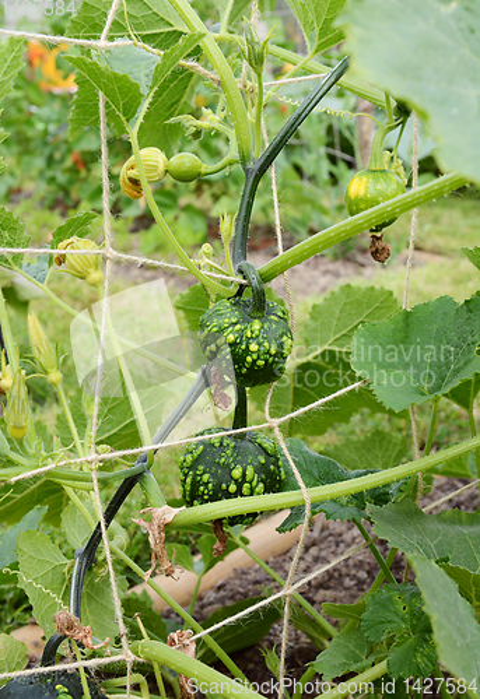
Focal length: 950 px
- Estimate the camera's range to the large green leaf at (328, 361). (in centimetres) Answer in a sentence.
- The distance between the camera and the large green leaf at (328, 361) comes out to 98.6 cm.
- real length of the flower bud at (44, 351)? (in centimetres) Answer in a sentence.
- The real-world length of the flower bud at (44, 351) comes to approximately 5.9 cm.
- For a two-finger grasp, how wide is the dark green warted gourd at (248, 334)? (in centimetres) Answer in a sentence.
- From the image, the width of the dark green warted gourd at (248, 334) is estimated at 6.7 cm.
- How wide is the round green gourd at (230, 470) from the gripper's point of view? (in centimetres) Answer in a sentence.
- The round green gourd at (230, 470) is roughly 7.9 cm across.
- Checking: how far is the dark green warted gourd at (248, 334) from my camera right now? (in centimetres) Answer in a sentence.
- Looking through the camera, the dark green warted gourd at (248, 334) is about 69.7 cm away.
